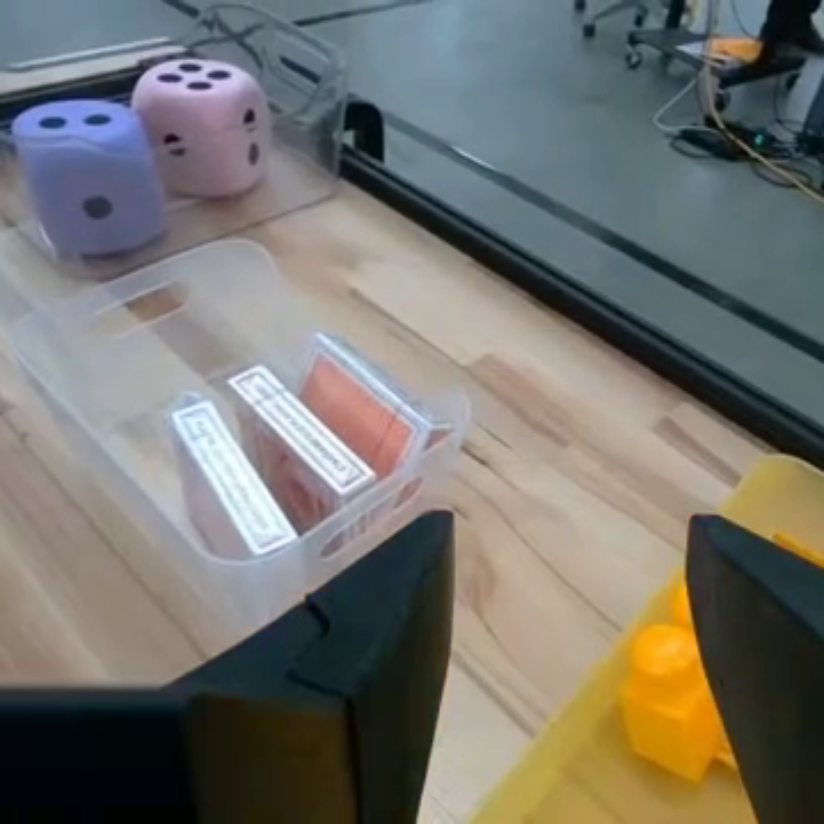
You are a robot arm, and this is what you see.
To reach the purple die located at 94,186, the yellow bin located at 582,781 would have to move horizontally in the image, toward the left.
Pushing the yellow bin located at 582,781 to the purple die located at 94,186 moves it, in depth from the camera, farther
The way the yellow bin located at 582,781 must go, vertically in the frame, to land at the purple die located at 94,186 is up.
